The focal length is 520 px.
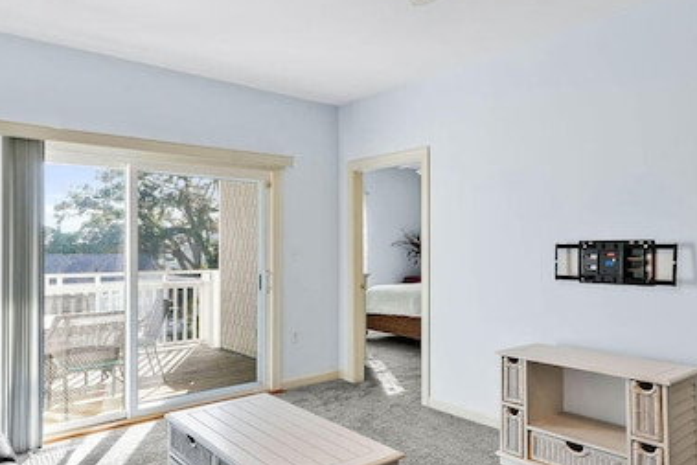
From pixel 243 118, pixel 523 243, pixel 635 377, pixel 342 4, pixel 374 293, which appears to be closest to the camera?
pixel 635 377

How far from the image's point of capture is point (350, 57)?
3734mm

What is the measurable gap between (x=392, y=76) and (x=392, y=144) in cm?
57

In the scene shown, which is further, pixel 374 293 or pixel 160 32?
pixel 374 293

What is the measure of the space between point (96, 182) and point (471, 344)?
2.96 metres

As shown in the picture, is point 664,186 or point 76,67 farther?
point 76,67

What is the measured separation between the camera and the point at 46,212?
3482mm

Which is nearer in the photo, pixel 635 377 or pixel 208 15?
pixel 635 377

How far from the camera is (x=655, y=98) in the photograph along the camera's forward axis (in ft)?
9.56

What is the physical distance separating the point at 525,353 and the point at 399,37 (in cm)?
210

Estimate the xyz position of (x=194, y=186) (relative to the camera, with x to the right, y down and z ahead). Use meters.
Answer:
(-1.25, -0.36, 4.22)

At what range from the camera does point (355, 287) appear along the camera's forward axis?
484 cm

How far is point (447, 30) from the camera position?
329 centimetres

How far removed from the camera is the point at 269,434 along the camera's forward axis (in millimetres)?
2236

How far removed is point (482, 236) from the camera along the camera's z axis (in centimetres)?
375

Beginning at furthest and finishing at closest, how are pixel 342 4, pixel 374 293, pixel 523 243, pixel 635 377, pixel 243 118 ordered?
pixel 374 293
pixel 243 118
pixel 523 243
pixel 342 4
pixel 635 377

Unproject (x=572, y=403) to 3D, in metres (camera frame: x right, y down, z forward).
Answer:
(1.37, 1.05, 3.12)

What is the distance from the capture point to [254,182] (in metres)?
4.59

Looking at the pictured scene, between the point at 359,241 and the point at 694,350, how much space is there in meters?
2.85

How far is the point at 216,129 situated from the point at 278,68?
0.71m

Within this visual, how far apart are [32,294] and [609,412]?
3.57 metres

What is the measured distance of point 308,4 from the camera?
293 centimetres

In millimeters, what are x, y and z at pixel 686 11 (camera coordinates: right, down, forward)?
(1776, -1150, 2805)
